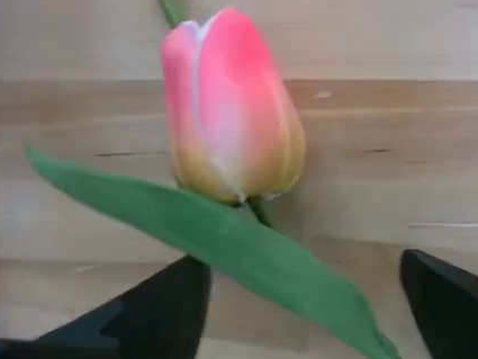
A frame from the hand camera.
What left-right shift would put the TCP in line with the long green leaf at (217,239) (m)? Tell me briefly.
It comes to 0.025 meters left.

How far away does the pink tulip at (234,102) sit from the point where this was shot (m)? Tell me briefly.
Roughly 0.085 meters from the viewpoint.

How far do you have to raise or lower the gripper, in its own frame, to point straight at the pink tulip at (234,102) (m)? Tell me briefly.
It's 0.048 meters up.

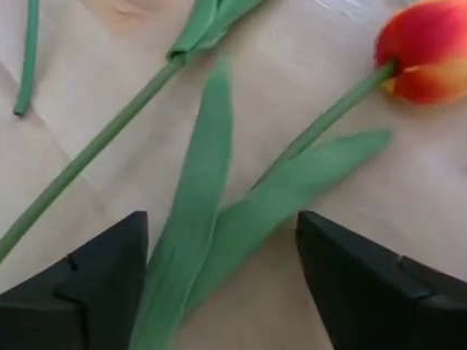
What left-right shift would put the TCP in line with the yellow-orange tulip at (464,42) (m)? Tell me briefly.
It comes to 0.060 meters right.

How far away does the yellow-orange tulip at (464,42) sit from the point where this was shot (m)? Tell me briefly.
Roughly 0.093 meters from the viewpoint.

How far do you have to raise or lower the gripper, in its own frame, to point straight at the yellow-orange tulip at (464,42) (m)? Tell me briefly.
It's 0.054 meters up.

